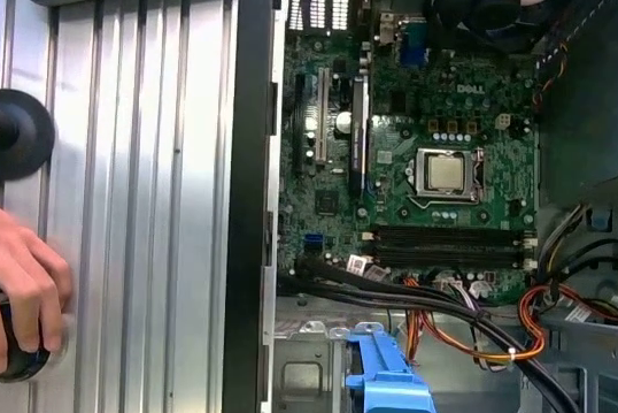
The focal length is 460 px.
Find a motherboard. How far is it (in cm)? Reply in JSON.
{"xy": [409, 146], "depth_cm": 42.0}
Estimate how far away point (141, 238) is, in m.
0.420
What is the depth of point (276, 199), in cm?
26.4
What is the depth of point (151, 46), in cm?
42.7
